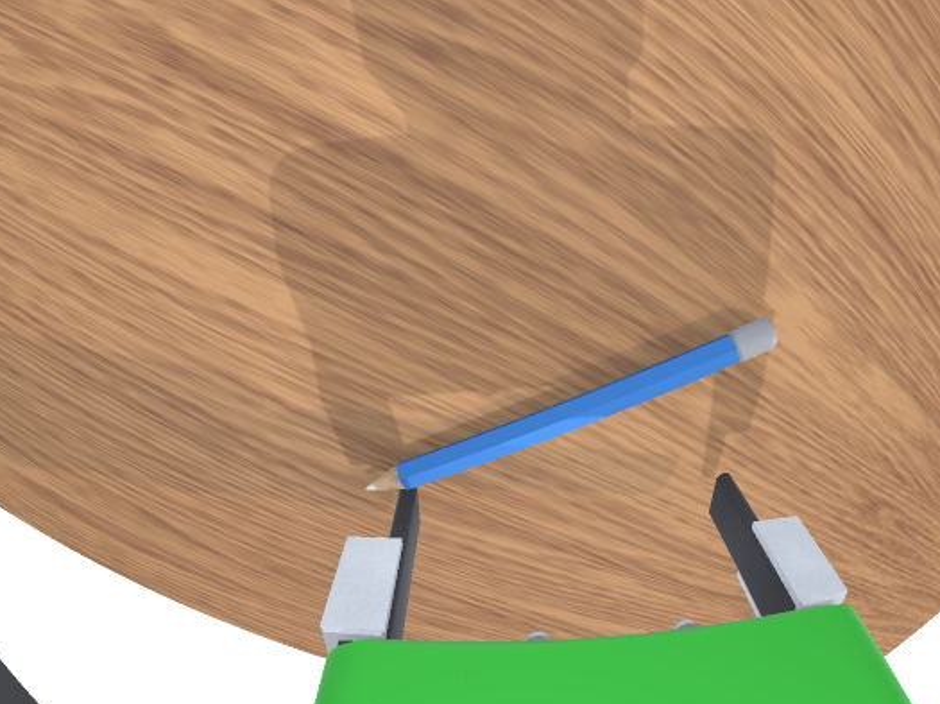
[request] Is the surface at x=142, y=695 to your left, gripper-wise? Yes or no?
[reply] Yes.
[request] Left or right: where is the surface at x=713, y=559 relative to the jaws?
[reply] Right.
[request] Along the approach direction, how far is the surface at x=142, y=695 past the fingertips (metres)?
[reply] 0.026m.
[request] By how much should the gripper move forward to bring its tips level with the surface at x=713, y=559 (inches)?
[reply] 0.7in.
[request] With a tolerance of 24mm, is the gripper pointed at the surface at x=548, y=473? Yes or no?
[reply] Yes.
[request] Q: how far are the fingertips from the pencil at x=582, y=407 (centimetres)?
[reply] 4.1cm.
